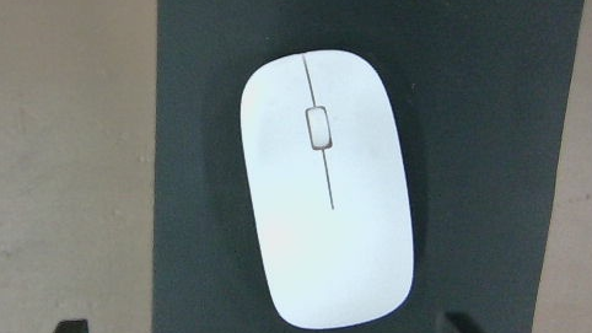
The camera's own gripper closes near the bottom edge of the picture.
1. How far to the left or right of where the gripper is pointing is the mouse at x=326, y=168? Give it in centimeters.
Right: 2.8 cm
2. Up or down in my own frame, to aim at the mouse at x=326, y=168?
Up
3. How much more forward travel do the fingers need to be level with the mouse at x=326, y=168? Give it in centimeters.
Roughly 5.4 cm
